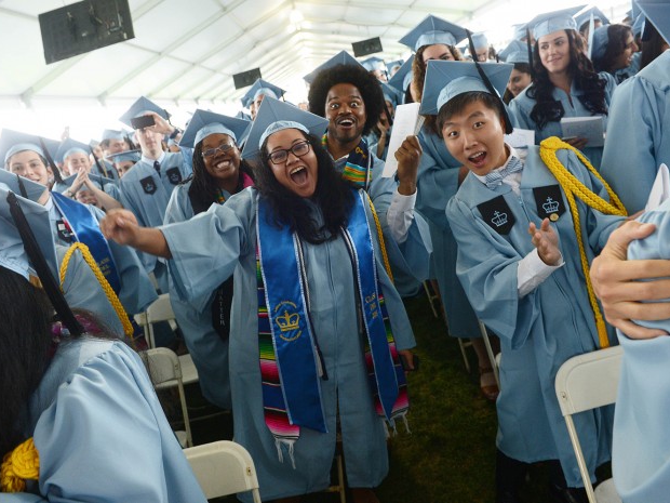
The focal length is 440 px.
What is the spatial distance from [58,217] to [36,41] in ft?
22.9

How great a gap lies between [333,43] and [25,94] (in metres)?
18.6

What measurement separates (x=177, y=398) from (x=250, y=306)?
1.92 m

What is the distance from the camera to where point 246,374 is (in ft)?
6.95

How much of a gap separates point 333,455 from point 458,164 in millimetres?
1998

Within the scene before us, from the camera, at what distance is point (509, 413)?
200 centimetres

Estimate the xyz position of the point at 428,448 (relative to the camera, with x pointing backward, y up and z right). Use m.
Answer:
(-2.70, -1.20, 0.57)

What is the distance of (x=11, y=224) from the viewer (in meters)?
1.01

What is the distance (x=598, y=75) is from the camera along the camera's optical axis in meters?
3.01

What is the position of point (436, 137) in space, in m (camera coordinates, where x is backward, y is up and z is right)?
(-3.00, 0.76, 0.68)

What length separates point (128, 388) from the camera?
101cm

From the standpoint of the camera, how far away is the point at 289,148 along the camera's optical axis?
6.85 ft

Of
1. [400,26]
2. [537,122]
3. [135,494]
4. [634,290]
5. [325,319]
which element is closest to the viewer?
[634,290]

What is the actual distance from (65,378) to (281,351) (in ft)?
3.60

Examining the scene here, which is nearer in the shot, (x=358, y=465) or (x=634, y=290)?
(x=634, y=290)

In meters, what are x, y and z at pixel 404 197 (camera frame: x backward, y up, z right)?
(-2.19, 0.27, 0.34)

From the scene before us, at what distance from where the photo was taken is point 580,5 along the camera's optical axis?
11.6 feet

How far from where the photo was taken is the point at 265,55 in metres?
21.1

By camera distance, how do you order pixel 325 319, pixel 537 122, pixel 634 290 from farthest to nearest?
pixel 537 122
pixel 325 319
pixel 634 290

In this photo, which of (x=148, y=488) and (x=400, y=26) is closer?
(x=148, y=488)

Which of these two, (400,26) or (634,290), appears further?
(400,26)

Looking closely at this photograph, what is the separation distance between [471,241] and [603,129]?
4.65 ft

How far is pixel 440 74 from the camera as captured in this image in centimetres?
209
